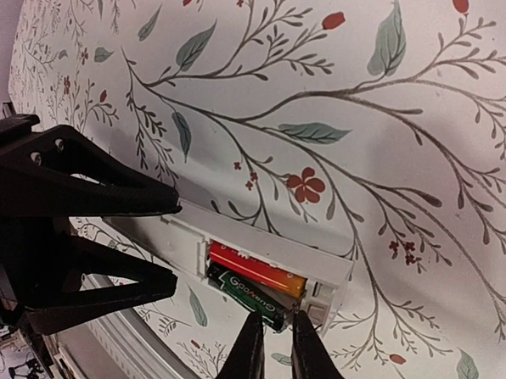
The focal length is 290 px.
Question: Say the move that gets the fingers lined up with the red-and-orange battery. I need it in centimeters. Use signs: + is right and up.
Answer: 0.1, 0.6

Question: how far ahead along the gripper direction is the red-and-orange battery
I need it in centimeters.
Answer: 1.6

